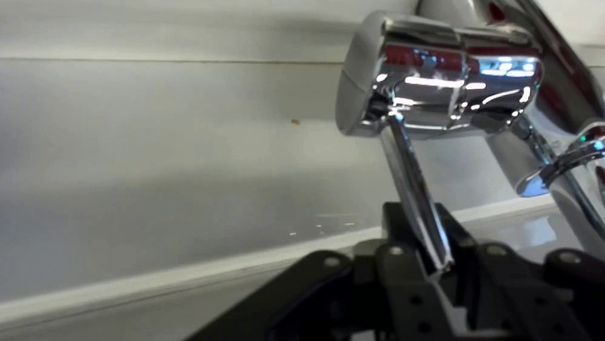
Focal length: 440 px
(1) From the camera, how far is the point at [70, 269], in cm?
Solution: 14.7 centimeters or so.
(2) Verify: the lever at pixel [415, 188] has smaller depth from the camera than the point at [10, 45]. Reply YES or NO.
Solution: YES
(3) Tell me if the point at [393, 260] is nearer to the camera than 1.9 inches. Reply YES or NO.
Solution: NO
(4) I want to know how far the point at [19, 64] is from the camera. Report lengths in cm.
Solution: Somewhere near 18.4 centimeters.
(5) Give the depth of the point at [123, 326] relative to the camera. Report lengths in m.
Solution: 0.152 meters or so.
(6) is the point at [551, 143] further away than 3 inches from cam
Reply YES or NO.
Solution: YES
